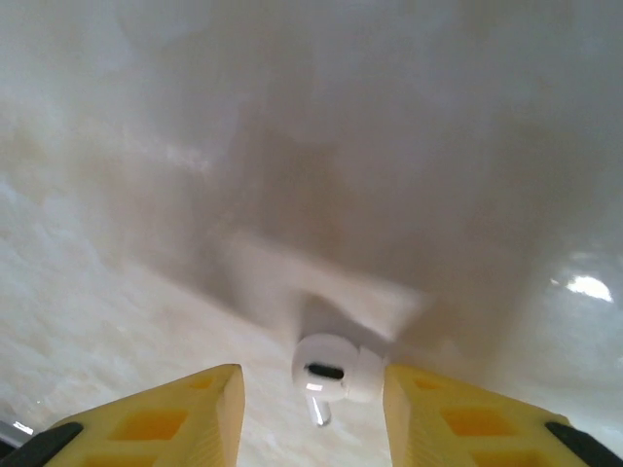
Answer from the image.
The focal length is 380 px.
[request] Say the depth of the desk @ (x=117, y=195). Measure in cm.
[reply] 9.7 cm
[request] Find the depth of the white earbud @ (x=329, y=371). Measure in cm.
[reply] 9.0 cm
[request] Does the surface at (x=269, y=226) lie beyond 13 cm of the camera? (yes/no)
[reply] no
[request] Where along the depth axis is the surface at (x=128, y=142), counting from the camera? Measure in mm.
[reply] 87 mm
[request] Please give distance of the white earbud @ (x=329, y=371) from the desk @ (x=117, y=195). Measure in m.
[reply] 0.069 m
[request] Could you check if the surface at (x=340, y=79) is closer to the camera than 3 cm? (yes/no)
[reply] no
